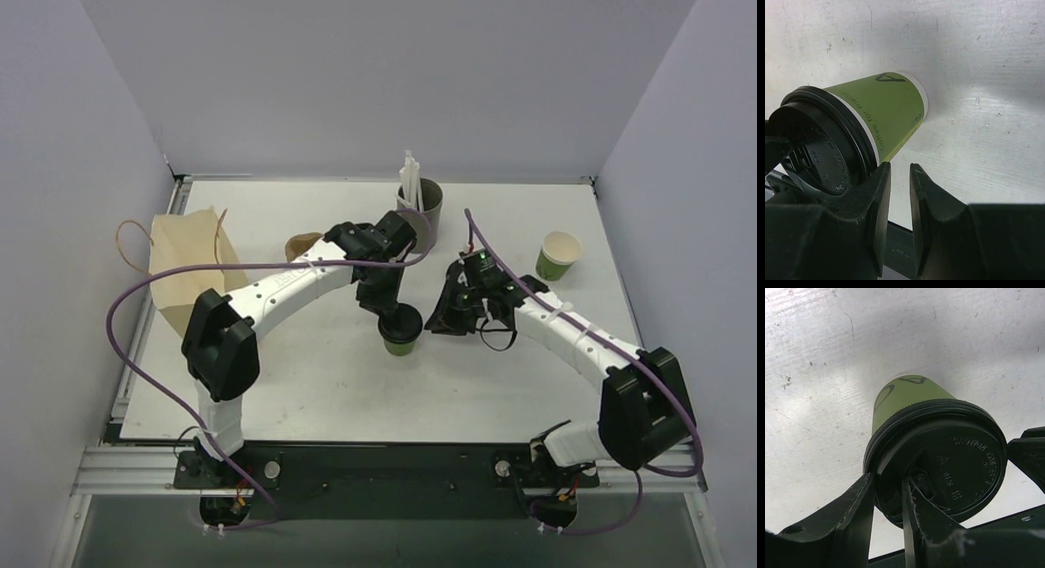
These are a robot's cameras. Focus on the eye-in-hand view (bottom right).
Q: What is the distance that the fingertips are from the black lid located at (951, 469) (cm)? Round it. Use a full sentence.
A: Measured from the fingertips, the black lid located at (951, 469) is 4 cm away.
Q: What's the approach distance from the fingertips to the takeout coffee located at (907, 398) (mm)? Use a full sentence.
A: The fingertips would draw level with the takeout coffee located at (907, 398) after a forward move of 53 mm.
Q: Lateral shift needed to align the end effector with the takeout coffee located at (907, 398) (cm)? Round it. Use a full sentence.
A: The horizontal offset in the image from the tool tip to the takeout coffee located at (907, 398) is 1 cm right.
